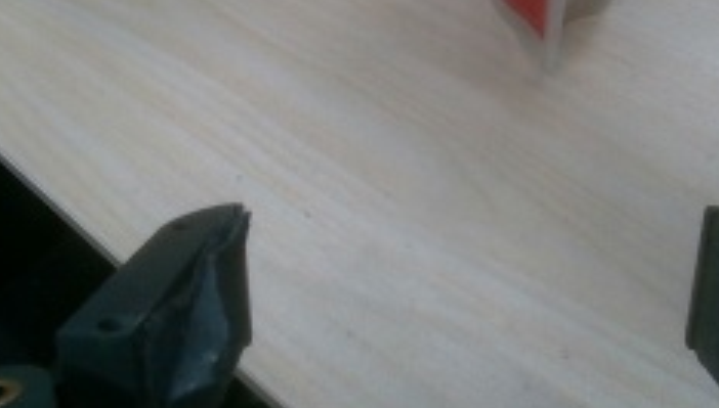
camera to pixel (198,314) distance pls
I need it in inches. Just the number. 3.1
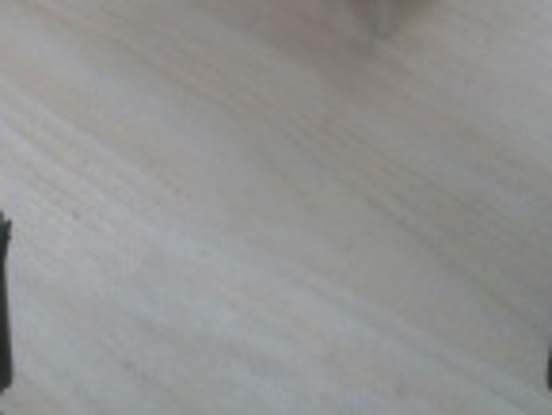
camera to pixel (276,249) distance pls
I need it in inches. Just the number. 6.0
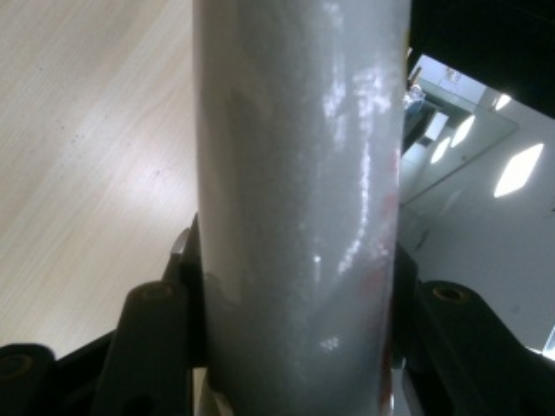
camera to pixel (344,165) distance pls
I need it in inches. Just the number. 2.5
